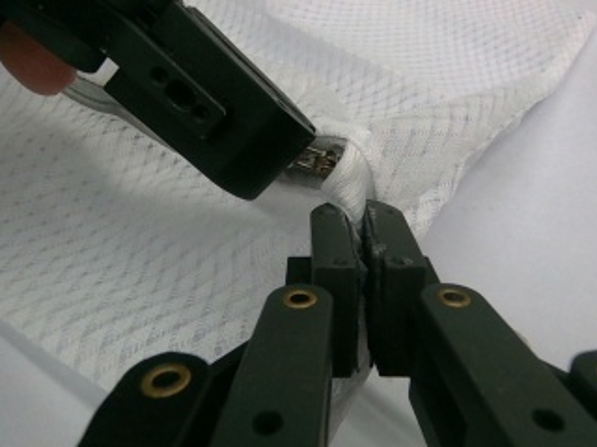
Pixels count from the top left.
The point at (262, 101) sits 2.9 inches from the camera.
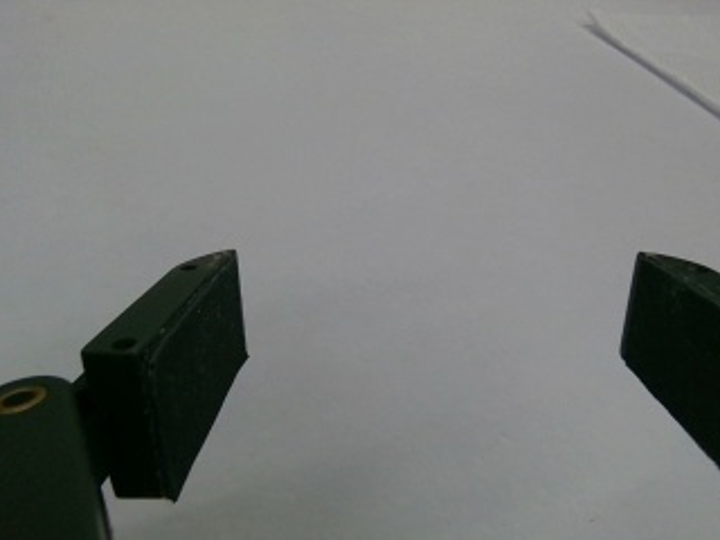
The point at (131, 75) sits 11.7 inches from the camera.
